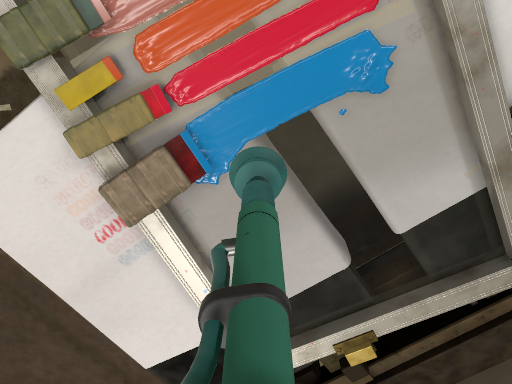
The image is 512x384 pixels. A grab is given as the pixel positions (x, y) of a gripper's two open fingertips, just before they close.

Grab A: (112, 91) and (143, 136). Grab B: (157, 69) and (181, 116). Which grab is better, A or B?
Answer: A

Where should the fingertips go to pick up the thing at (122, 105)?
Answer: [[109, 93], [136, 139]]

